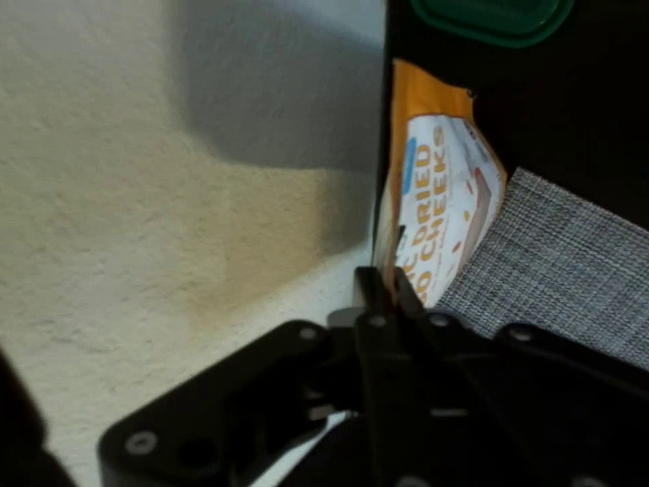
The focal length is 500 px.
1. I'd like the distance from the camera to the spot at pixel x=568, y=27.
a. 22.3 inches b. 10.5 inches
b
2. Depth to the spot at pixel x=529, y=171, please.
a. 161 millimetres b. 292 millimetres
b
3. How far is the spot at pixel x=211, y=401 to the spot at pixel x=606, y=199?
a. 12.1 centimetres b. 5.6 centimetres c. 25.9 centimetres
c
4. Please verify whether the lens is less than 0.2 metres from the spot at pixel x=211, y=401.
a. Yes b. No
a
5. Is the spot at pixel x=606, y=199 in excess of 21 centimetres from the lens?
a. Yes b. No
a
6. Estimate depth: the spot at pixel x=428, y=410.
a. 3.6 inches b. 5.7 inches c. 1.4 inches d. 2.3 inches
a
